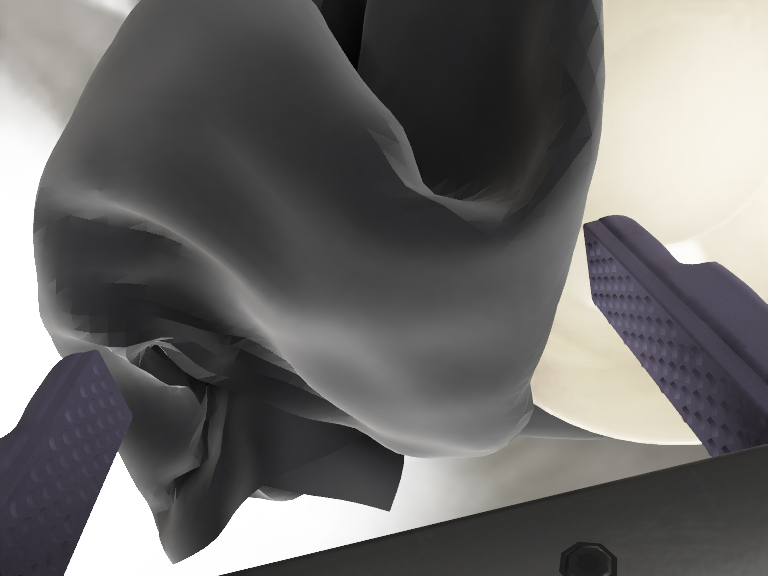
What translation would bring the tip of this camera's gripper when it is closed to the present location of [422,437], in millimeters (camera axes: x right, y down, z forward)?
(18, 31, 23)

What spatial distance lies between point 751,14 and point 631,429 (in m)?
0.115

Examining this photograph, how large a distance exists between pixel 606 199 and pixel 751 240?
48 mm

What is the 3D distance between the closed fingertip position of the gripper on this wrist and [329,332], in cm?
1.1

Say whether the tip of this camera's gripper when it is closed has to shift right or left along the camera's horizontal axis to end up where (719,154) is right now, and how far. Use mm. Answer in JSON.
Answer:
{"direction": "right", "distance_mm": 105}

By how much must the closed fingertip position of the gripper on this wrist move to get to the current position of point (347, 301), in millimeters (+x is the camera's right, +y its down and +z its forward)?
(1, -6, -25)

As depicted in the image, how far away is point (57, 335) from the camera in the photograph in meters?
0.180

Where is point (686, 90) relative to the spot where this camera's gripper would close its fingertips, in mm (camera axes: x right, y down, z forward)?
(92, -63, 32)

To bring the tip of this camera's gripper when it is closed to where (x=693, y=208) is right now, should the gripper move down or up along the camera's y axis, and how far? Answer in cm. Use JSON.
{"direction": "up", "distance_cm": 3.2}

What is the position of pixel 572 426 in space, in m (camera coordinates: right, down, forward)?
(0.062, 0.045, 0.218)

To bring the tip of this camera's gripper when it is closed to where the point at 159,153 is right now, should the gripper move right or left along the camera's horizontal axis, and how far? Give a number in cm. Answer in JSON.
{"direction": "left", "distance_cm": 3.7}

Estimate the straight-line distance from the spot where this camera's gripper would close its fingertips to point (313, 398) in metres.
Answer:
0.051

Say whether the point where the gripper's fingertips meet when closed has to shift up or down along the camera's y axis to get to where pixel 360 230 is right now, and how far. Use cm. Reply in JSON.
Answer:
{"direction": "up", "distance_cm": 1.8}

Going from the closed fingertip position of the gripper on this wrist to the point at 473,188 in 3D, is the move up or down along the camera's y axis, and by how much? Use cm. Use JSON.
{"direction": "up", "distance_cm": 2.8}

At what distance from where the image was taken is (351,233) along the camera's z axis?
11.5 cm

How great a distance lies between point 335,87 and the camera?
12.0 centimetres

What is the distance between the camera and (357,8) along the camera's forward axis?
0.530ft

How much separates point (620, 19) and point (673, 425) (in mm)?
110

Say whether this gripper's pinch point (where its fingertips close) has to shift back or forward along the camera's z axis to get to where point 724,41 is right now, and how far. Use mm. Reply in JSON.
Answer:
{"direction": "forward", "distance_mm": 27}

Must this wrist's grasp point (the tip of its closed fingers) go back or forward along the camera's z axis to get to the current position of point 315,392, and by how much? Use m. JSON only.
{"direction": "forward", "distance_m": 0.042}
